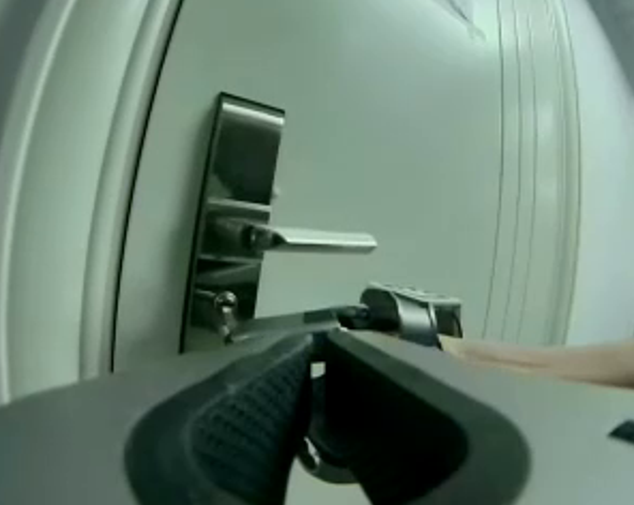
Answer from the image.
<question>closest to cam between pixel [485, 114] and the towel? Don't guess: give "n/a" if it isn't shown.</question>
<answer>n/a</answer>
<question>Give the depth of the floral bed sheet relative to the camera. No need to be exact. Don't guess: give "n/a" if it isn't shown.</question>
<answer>n/a</answer>
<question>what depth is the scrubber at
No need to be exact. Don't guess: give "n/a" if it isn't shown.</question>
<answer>n/a</answer>
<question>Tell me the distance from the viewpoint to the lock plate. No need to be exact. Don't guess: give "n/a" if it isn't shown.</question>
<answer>Approx. 11 inches</answer>
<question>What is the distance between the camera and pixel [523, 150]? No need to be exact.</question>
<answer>Approx. 22 inches</answer>
